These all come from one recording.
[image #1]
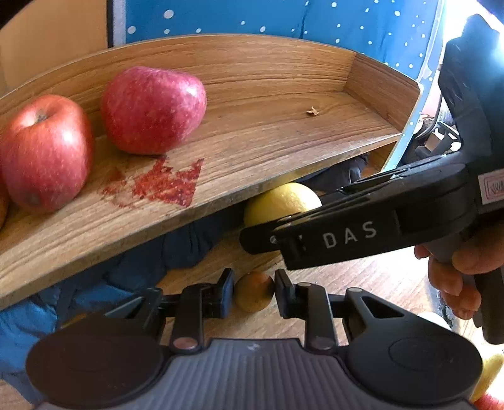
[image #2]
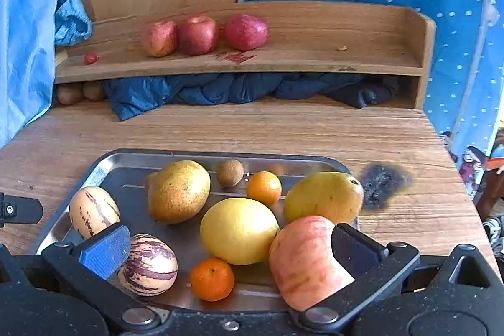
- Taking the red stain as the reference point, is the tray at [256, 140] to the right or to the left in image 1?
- Right.
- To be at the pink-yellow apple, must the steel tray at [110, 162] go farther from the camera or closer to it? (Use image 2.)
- Closer.
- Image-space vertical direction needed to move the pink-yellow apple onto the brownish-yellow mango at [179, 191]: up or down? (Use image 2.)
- Up.
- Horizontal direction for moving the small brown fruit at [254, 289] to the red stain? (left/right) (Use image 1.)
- Left.
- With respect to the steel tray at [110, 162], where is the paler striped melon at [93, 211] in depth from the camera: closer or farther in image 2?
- Closer.
